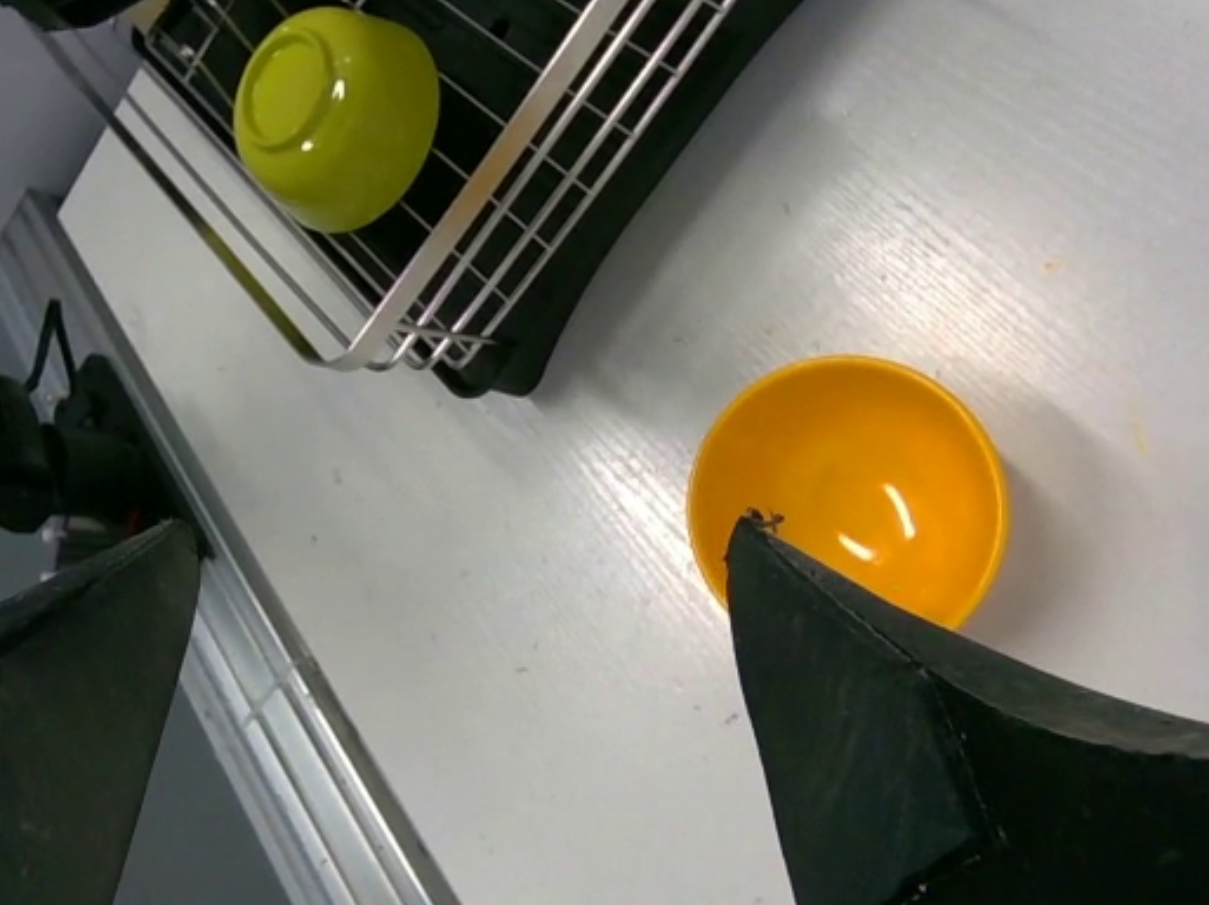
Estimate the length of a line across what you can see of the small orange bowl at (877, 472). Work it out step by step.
Real size ≈ 10.9 cm
Edges: (694, 468), (1007, 504)
Size in pixels = √((1007 − 694)² + (504 − 468)²) = 315 px
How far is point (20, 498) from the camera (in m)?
0.563
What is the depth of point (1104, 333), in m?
0.337
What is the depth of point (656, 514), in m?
0.431
